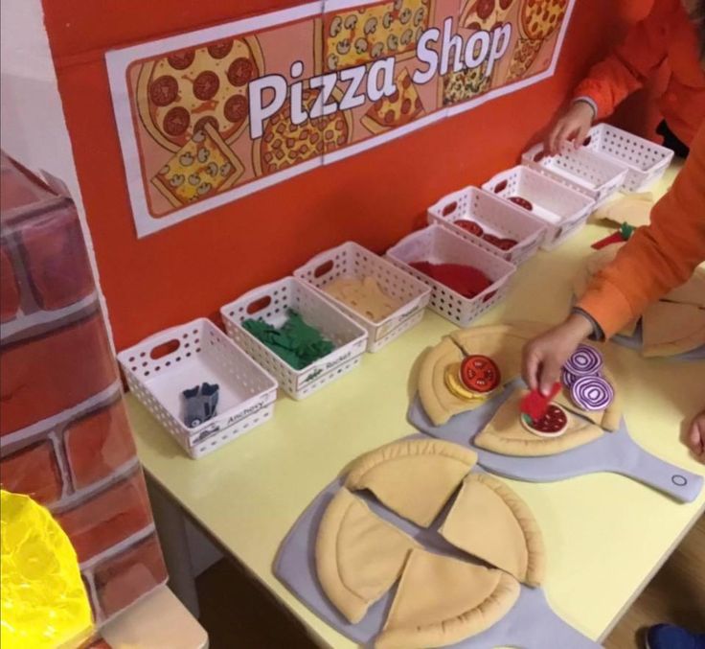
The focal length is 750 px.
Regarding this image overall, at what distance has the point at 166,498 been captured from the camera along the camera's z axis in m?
0.79

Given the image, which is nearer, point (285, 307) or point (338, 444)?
point (338, 444)

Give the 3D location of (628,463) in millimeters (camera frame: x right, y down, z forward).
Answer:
(285, 143, 777)

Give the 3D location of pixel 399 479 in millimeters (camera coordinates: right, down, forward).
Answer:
(46, 152, 736)

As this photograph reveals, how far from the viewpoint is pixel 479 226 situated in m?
1.14

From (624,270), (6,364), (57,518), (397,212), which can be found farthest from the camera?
(397,212)

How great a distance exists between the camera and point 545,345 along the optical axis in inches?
32.3

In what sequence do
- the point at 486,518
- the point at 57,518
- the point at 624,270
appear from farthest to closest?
1. the point at 624,270
2. the point at 486,518
3. the point at 57,518

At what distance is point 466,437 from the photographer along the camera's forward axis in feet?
2.63

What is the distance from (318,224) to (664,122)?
0.77m

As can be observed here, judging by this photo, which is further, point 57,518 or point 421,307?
point 421,307

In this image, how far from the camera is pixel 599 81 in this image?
1216 mm

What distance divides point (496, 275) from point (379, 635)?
540 millimetres

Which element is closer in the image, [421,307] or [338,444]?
[338,444]

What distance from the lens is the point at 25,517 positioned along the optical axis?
435mm

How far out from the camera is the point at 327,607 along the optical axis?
25.3 inches

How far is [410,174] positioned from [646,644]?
0.82 meters

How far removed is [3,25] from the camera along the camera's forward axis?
1.77 feet

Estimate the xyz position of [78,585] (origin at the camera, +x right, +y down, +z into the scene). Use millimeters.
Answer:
(-174, 165, 477)

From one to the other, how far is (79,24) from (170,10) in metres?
0.09

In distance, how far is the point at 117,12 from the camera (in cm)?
63

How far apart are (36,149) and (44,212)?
285 mm

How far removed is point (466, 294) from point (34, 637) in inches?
26.5
